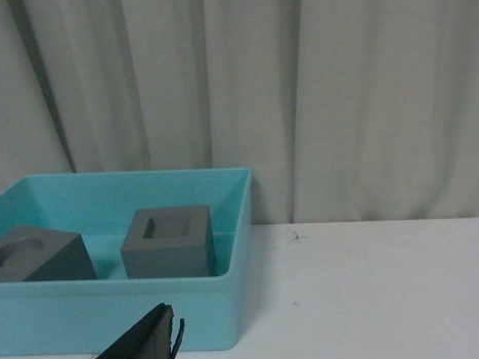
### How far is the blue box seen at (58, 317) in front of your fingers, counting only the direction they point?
Roughly 20.5 cm.

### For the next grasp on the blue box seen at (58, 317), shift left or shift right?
Left, as far as I can tell.

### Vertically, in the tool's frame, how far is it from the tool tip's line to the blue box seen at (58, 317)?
20.4 cm down.

